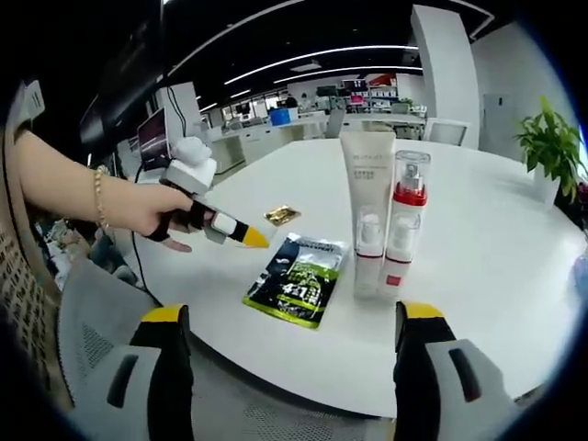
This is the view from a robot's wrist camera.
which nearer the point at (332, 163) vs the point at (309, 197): the point at (309, 197)
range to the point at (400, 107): 2.94 metres
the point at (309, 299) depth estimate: 0.23 metres
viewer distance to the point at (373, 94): 4.17 metres
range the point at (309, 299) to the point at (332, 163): 0.55 metres
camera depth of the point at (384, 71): 3.74 metres
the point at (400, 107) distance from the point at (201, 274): 4.23 metres
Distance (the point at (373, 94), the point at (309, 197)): 5.49 metres
